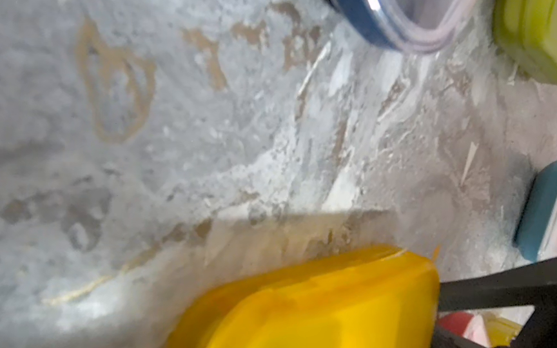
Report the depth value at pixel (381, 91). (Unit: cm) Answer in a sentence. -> The z-distance from the camera to pixel (381, 91) is 12.9 centimetres.
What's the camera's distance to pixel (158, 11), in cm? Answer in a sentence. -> The z-distance from the camera to pixel (158, 11) is 7.3 centimetres.
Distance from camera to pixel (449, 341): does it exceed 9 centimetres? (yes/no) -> yes
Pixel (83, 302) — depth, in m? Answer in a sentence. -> In camera coordinates, pixel (83, 302) has a depth of 0.072 metres.
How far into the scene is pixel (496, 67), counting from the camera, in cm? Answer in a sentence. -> Along the camera's viewing axis, pixel (496, 67) is 19.3 centimetres out.
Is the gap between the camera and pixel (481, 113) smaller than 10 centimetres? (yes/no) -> no
